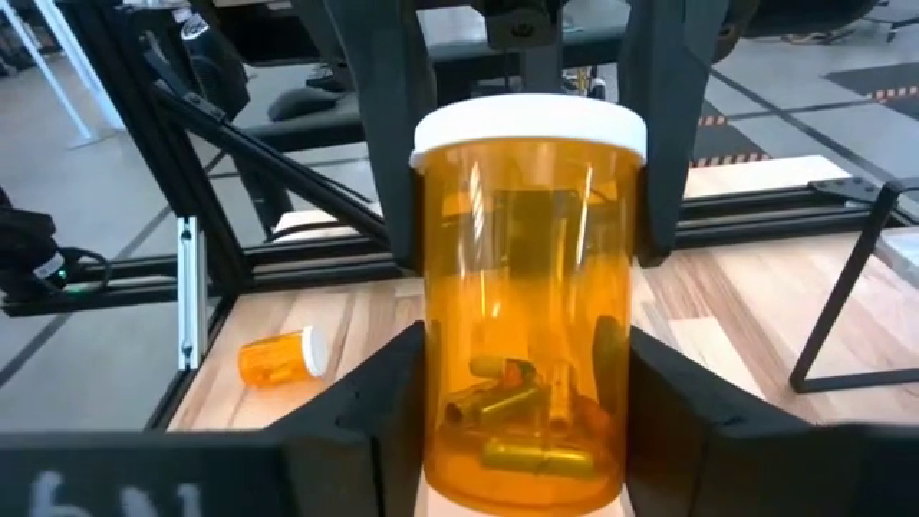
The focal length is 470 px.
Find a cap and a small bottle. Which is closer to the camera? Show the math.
Cap: at (519, 115), depth ≈ 7.8 cm
Small bottle: at (282, 359), depth ≈ 41.1 cm
Depths: 7.8 < 41.1
Closer: cap
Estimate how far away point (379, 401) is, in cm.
6.8
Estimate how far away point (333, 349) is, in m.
0.45
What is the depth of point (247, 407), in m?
0.41
